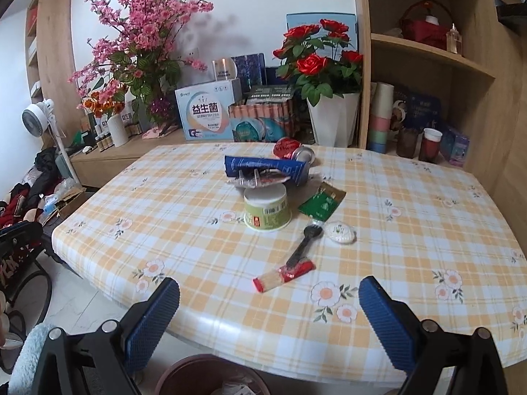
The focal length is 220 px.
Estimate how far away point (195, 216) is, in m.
0.425
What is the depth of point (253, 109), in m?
0.656
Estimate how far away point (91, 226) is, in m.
0.430
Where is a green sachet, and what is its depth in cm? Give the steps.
Location: (321, 206)
Endpoints: (314, 194), (334, 211)
Span in the image = sqrt((334 - 314)^2 + (211 - 194)^2) = 26 px
Physical span: about 4.8 cm
Distance from the camera = focal length * physical span / span in the image = 220 * 4.8 / 26 = 40.6 cm
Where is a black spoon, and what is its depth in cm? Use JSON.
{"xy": [313, 231], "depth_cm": 35.7}
